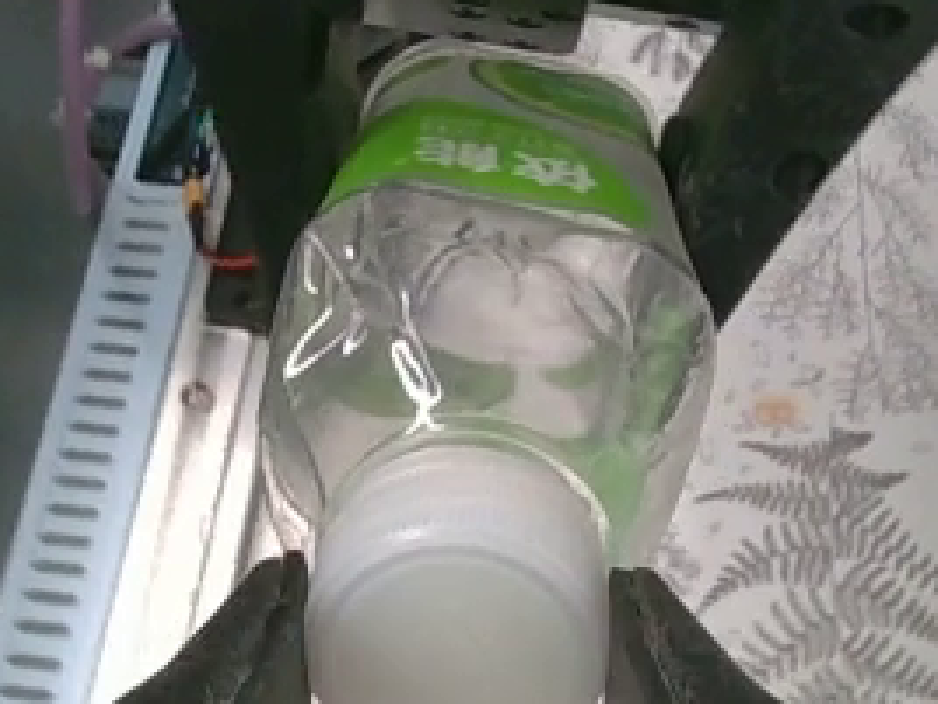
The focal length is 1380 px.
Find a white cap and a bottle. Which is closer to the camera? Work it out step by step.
White cap: pixel (456, 614), depth ≈ 13.7 cm
Bottle: pixel (495, 334), depth ≈ 16.9 cm
Compare the depths: 13.7 < 16.9
Answer: white cap
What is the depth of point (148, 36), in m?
0.577
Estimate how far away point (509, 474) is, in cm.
14.5
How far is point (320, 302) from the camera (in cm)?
17.4
